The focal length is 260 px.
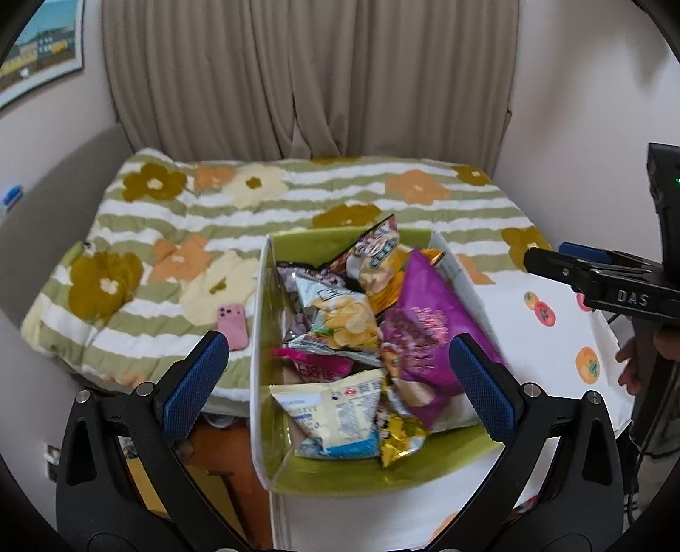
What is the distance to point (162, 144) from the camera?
1062mm

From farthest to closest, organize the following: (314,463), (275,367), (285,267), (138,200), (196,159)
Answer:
(196,159), (138,200), (285,267), (275,367), (314,463)

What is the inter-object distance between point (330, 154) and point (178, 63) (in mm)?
946

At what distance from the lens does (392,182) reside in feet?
3.503

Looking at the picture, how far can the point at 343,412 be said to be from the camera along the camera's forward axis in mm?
221

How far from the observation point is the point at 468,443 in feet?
0.612

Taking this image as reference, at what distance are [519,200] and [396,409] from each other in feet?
4.395

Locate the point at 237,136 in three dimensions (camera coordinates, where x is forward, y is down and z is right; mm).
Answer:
(1189, -648, -522)

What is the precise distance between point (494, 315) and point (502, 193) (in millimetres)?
933

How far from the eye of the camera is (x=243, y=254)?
0.763 metres

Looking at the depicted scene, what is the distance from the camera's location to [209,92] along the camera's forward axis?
3.206ft

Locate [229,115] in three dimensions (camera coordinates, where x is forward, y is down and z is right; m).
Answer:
(1.102, -0.736, -0.549)

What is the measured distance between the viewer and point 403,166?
1.158 m

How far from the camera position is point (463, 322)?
7.02 inches

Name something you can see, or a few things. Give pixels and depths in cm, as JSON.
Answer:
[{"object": "chip bag", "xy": [340, 319], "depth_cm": 24.2}, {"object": "pink phone", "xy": [232, 325], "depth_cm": 57.5}, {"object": "pale blue-and-cream bag", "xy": [336, 416], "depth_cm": 21.9}, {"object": "purple bag", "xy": [425, 323], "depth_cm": 19.4}]

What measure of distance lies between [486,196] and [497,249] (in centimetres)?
37.6

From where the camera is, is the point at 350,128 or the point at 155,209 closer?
the point at 155,209

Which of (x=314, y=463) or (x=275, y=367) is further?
(x=275, y=367)
